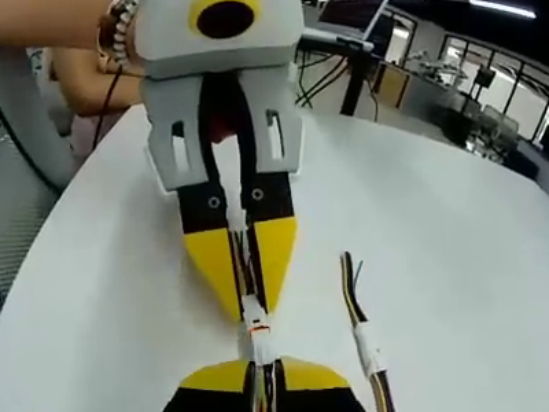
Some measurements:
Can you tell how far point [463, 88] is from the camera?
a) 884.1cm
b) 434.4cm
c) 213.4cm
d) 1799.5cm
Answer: b
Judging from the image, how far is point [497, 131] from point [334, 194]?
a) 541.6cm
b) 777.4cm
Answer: a
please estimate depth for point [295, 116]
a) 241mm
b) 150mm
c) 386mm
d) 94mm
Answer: b
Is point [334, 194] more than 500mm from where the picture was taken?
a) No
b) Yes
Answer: a
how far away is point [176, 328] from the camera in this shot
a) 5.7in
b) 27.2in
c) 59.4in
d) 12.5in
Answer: a
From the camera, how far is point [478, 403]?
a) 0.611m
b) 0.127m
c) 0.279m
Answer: b
